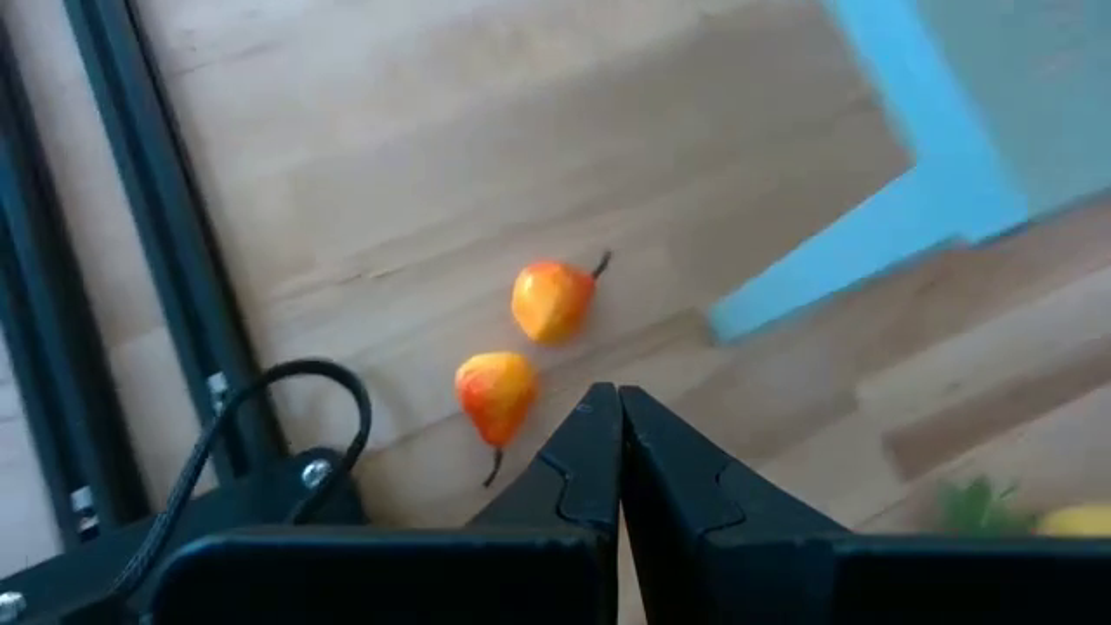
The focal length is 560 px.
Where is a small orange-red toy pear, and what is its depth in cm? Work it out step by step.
Position in the image: (552, 287)
Opposite edges: (520, 275), (589, 304)
Apparent span = √((589 - 520)² + (304 - 275)²) = 75 px
Physical span ≈ 2.9 cm
Depth = focal length × physical span / apparent span = 560 × 2.9 / 75 = 21.7 cm
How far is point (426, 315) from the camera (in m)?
0.23
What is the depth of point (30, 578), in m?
0.19
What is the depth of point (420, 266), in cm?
23.7
